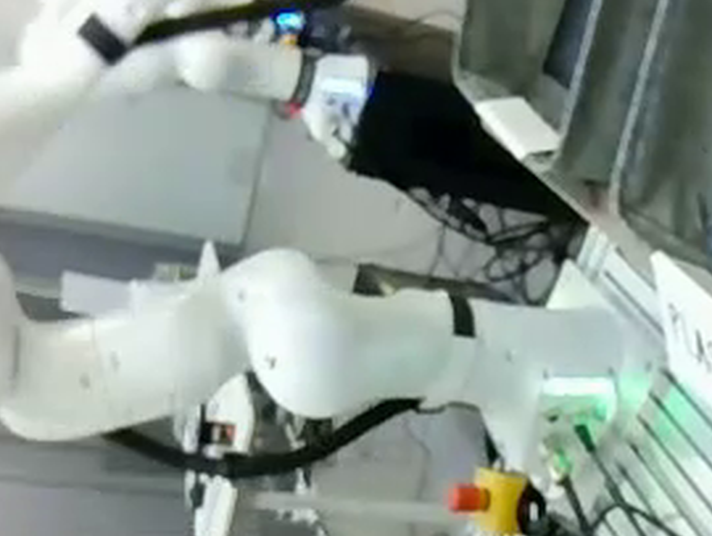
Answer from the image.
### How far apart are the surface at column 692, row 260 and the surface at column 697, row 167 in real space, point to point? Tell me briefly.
Looks like 7.0 cm.

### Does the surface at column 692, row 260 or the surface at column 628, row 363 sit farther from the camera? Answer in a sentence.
The surface at column 628, row 363 lies farther out.

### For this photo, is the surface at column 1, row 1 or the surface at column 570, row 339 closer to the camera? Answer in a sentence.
The closer one is the surface at column 570, row 339.

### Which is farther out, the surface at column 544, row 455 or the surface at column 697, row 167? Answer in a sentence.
The surface at column 544, row 455, it's more distant.

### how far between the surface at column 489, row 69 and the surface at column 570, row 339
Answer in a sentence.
They're about 28.9 cm apart.

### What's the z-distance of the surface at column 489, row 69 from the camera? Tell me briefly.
Depth: 94.0 cm.

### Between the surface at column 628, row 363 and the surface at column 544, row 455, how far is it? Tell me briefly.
Somewhere around 14.4 cm.

